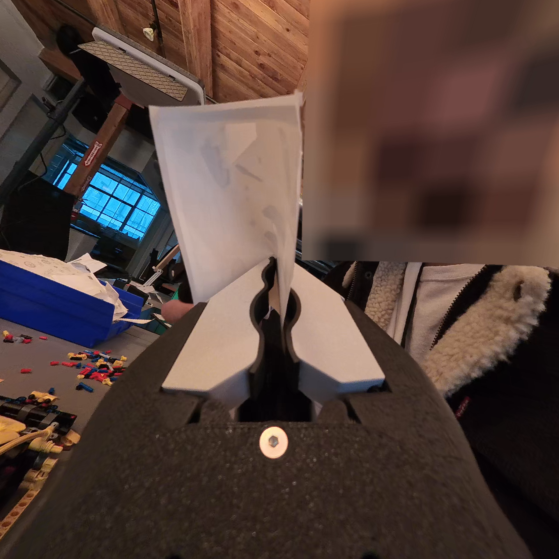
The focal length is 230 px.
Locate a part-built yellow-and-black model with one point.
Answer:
(30, 423)

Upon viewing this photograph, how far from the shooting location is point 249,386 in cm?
7.1

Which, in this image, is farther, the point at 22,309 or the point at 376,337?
the point at 22,309

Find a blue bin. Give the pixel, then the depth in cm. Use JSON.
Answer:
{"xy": [60, 305], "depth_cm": 46.6}

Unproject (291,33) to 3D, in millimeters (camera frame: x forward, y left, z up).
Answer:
(2279, -115, 2392)

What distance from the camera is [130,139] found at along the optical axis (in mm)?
4898

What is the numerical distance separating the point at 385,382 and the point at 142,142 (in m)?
6.439

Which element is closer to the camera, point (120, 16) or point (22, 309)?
point (22, 309)

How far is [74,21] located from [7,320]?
5022 millimetres

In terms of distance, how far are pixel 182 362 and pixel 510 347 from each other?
0.654ft

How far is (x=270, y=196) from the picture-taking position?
0.376 feet

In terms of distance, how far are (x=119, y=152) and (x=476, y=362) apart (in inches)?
252.75

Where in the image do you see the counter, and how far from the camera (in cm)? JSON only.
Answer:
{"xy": [127, 341], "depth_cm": 60.2}

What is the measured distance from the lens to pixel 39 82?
143.37 inches

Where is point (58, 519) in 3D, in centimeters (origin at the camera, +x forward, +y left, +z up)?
(4.3, 4.0, -4.4)

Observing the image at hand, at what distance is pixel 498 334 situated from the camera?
16.1cm

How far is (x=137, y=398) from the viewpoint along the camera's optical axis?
0.062 meters

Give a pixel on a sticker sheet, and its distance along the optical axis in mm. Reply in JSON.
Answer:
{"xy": [230, 187], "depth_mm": 120}

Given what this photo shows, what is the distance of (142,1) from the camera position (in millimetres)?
2628

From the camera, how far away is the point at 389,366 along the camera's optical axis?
0.070m
